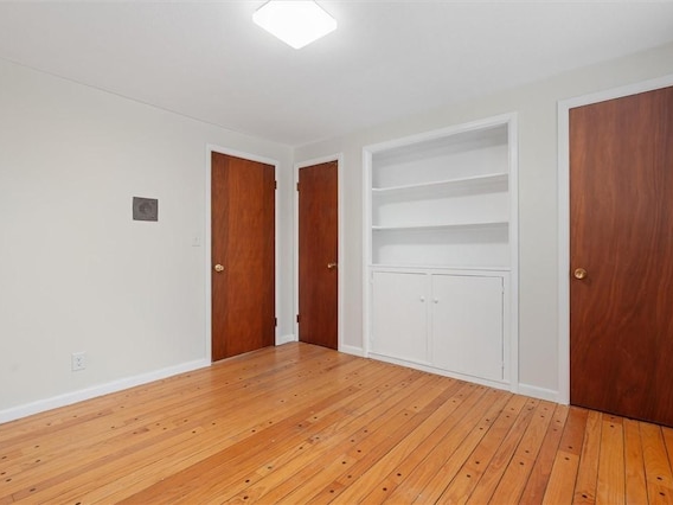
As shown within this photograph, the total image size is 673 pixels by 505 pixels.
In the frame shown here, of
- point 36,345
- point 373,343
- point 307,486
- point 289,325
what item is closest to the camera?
point 307,486

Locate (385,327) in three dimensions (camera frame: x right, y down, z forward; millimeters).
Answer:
(508, 767, 3573)

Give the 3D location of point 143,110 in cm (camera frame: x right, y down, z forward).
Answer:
(-165, -122, 312)

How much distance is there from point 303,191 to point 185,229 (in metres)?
1.47

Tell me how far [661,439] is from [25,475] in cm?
348

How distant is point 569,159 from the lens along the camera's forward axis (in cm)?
245

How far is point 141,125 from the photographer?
311 cm

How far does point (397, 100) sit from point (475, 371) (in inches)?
94.7

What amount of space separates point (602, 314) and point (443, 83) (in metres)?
2.03

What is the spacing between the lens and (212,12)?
6.27ft

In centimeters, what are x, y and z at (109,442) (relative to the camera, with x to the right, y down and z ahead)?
(-134, 113, 215)

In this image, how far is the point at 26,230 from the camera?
253 cm

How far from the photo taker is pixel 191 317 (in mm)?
3455

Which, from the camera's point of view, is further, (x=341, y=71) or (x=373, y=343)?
(x=373, y=343)

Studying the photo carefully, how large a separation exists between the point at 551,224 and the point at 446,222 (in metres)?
1.02

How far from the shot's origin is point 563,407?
2437mm

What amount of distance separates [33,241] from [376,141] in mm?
2925

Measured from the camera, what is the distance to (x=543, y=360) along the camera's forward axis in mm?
2577

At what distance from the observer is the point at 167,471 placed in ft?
6.07

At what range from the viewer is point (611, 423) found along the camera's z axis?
7.20 feet

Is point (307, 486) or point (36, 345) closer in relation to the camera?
point (307, 486)

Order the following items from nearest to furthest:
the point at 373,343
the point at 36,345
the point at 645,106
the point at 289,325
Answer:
the point at 645,106 < the point at 36,345 < the point at 373,343 < the point at 289,325

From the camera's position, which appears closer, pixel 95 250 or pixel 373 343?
pixel 95 250
